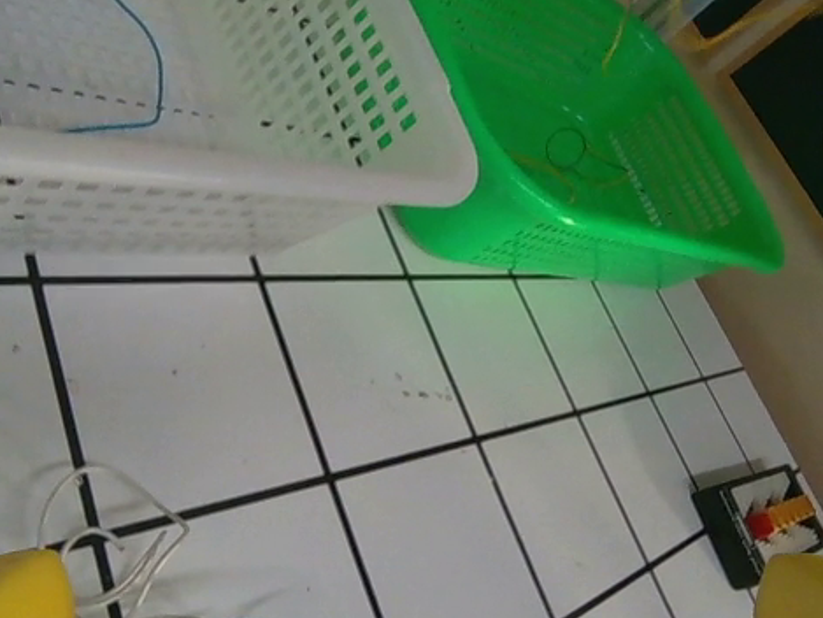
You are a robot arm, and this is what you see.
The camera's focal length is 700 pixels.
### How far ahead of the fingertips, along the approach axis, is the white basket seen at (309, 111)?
0.281 m

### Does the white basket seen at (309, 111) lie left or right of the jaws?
Left

